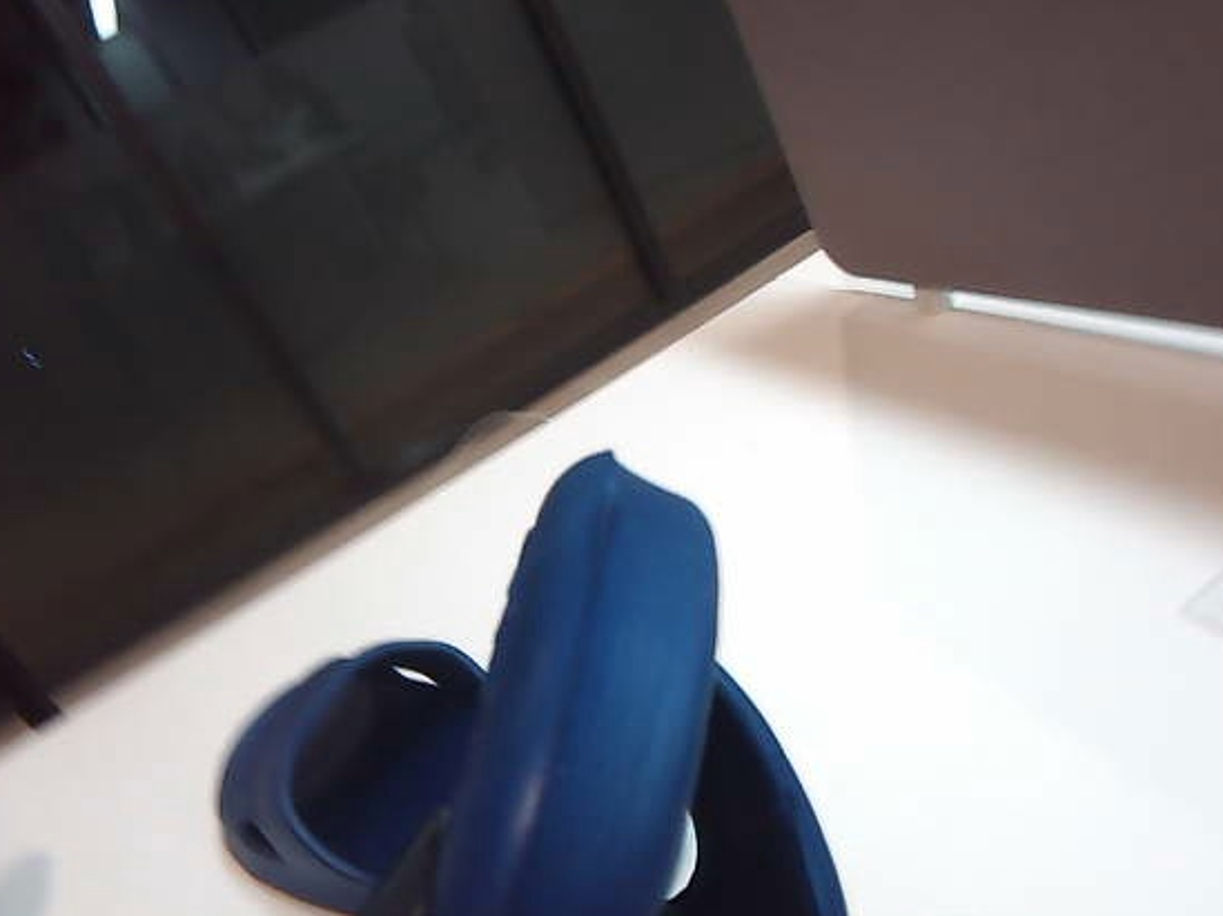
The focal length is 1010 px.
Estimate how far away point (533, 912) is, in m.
0.075
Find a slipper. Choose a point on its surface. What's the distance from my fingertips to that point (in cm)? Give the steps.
Where the fingertips would meet: pixel (532, 832), depth ≈ 9.6 cm
Slipper: pixel (339, 774), depth ≈ 46.8 cm
Forward = object depth - fingertip depth = 46.8 - 9.6 = 37.2 cm
Right of the fingertips ≈ -12.4 cm
Down from the fingertips ≈ 11.8 cm
Straight-line distance = √(forward² + right² + down²) = √(37.2² + (-12.4)² + 11.8²) = 40.9 cm
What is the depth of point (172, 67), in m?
2.509
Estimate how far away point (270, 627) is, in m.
0.702
